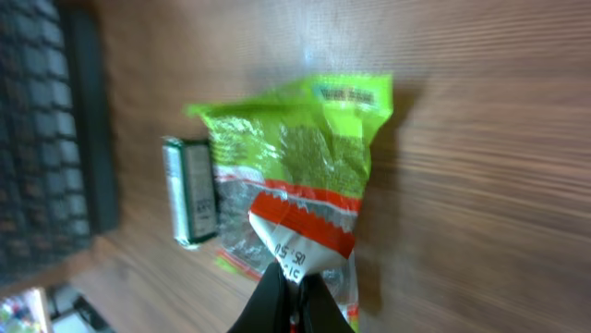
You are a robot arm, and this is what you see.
[request] What's the range from the camera to the spot at <82, 16> in centimeters? Digits only.
[reply] 37.5
[request] which is nearer, the spot at <52, 317> or the spot at <467, 283>
[reply] spot at <467, 283>
[request] which of the spot at <534, 262> and the spot at <193, 23> does the camera see from farther away
[reply] spot at <193, 23>
[request] What's the distance from my viewpoint to the spot at <62, 91> in centimeters? Digits only.
[reply] 36.0
